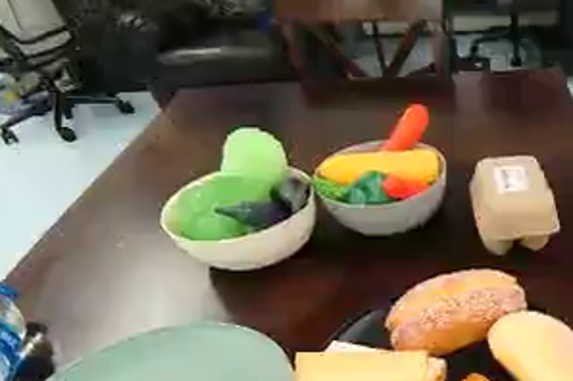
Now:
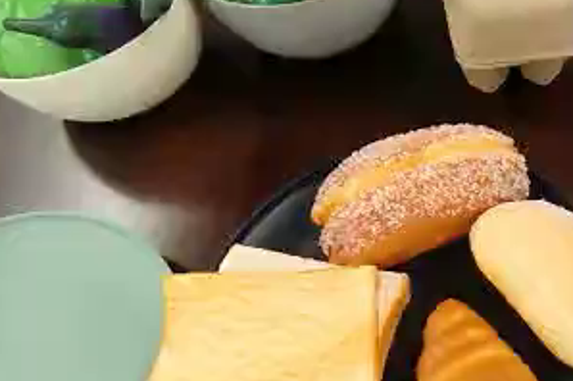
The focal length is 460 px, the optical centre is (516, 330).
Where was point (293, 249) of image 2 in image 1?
[372, 343]
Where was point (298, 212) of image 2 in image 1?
[375, 322]
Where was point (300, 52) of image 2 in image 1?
[377, 232]
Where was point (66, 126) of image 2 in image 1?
[213, 272]
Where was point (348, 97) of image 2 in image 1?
[407, 258]
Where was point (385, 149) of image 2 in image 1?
[435, 283]
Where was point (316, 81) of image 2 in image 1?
[385, 249]
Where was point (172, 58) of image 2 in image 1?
[298, 233]
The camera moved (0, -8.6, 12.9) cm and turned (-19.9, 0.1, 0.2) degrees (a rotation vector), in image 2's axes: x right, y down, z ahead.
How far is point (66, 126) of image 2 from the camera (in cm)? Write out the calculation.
Match in image 1: (213, 272)
Lens distortion: too large to triangulate
Depth: about 36.4 cm
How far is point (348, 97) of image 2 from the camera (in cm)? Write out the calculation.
Match in image 1: (407, 258)
Lens distortion: small
Without the rotation = (407, 258) rotated by (19.9, -0.1, -0.2) degrees = (392, 78)
Parallax in x = 392 - 348 = 44 px
Pixels from centre = 392 - 516 = -124 px
Depth = (focal length * move right - pixels from centre * move ahead) / parallax = (460 * 0 - (-124) * 12.9) / 44 = (0 - (-1599.6)) / 44 = 1599.6 / 44 = 36.4 cm
